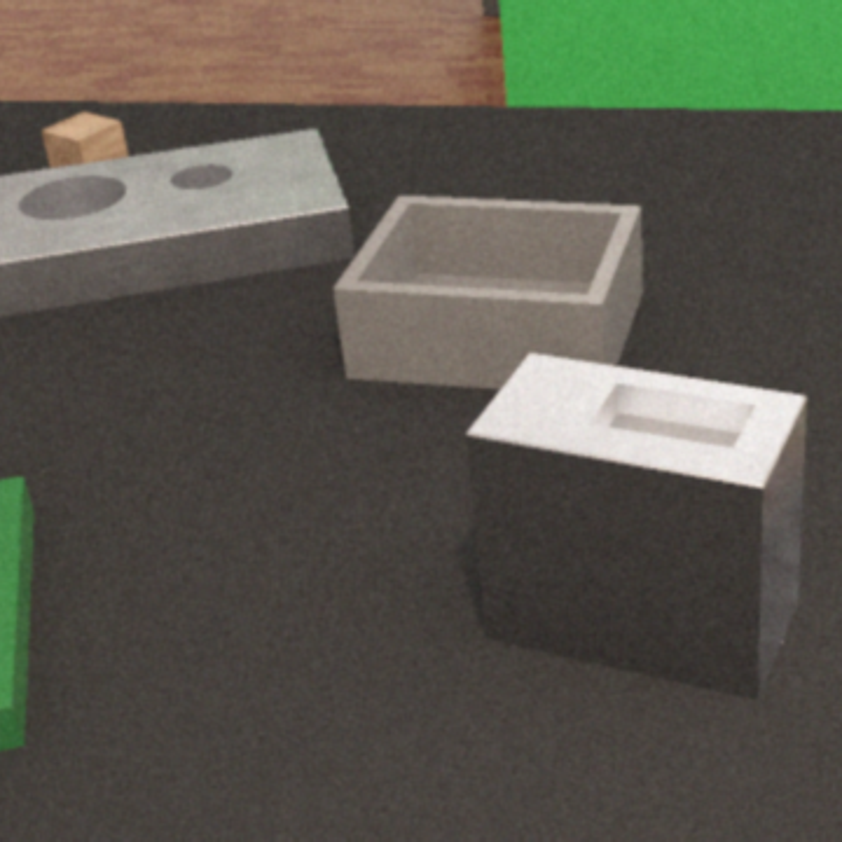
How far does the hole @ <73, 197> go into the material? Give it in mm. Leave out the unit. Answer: 10
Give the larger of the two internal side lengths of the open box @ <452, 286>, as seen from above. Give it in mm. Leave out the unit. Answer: 70
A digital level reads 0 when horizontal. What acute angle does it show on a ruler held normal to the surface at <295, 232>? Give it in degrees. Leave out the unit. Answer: 0
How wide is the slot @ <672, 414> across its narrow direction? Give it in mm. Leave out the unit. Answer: 18
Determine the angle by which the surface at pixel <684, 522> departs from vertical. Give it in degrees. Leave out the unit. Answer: 0
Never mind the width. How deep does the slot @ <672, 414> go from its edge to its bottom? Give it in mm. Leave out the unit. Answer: 8
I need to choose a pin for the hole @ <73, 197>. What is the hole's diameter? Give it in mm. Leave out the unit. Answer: 38
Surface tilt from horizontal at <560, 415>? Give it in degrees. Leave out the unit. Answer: 0
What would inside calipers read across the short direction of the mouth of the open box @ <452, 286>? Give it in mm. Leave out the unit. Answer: 55
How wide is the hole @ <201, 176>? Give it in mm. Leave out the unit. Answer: 23
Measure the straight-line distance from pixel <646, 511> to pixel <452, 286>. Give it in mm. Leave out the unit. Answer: 199
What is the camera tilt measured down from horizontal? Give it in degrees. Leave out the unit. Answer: 32
